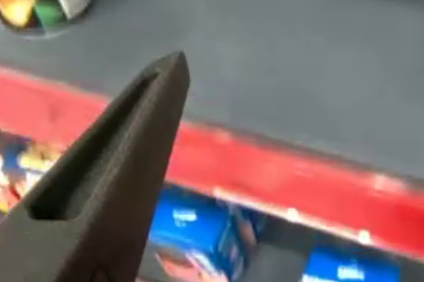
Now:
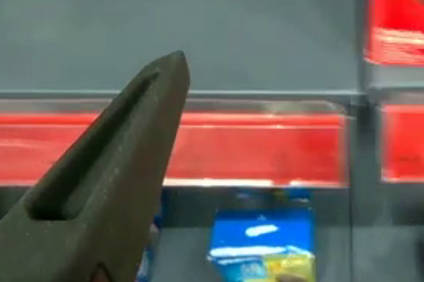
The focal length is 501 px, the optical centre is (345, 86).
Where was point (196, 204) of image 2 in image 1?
[296, 229]
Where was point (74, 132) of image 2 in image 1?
[244, 160]
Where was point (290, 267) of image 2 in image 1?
out of view
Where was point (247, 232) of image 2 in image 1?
[337, 271]
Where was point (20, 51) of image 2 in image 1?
[219, 84]
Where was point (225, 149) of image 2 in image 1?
[356, 207]
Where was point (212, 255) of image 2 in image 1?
out of view
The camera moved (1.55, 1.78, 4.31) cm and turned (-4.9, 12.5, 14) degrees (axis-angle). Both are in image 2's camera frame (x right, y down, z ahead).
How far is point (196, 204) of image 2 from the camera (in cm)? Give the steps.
Match in image 1: (296, 229)
Lens distortion: small
Corrected for the turn = (296, 229) rotated by (4.9, -12.5, -14) degrees = (217, 210)
Disparity in x = 217 - 196 = 21 px
Pixels from centre = 217 - 345 = -128 px
Depth = (focal length × move right - pixels from centre × move ahead) / disparity = (501 × 1.55 - (-128) × 4.31) / 21 = (776.55 - (-551.68)) / 21 = 1328.23 / 21 = 63.2 cm
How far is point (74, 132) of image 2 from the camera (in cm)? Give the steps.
Match in image 1: (244, 160)
Lens distortion: small
Corrected for the turn = (244, 160) rotated by (4.9, -12.5, -14) degrees = (144, 158)
Disparity in x = 144 - 74 = 70 px
Pixels from centre = 144 - 345 = -201 px
Depth = (focal length × move right - pixels from centre × move ahead) / disparity = (501 × 1.55 - (-201) × 4.31) / 70 = (776.55 - (-866.31)) / 70 = 1642.86 / 70 = 23.5 cm
